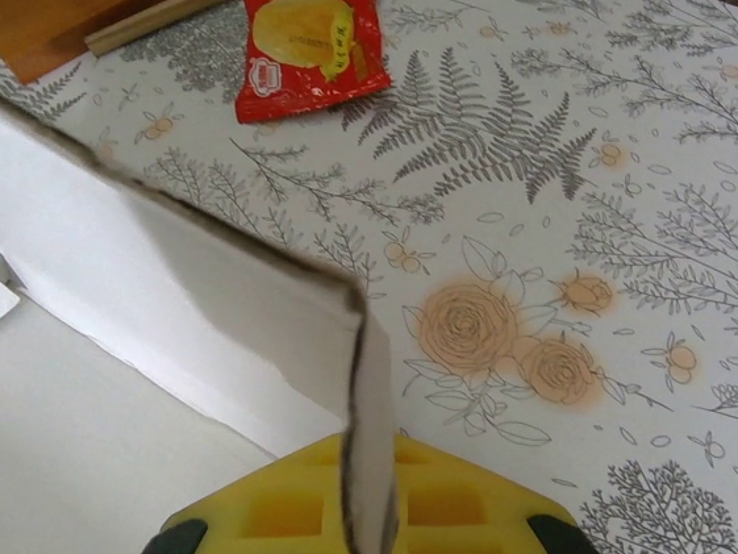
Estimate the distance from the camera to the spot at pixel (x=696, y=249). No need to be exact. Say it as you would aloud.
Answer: twenty-four centimetres
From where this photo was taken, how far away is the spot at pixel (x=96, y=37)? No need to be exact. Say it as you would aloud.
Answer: thirty centimetres
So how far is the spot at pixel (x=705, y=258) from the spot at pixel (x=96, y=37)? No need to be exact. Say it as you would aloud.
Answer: thirty-five centimetres
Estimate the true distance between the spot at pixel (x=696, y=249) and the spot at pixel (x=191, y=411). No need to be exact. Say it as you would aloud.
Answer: twenty-four centimetres
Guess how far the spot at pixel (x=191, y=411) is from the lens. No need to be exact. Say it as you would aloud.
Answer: twenty-one centimetres
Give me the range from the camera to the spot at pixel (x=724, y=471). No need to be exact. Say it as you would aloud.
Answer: twenty centimetres
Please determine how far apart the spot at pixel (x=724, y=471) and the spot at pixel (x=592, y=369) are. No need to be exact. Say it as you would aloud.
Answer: six centimetres
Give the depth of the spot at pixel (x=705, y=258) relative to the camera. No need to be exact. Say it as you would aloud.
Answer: twenty-four centimetres
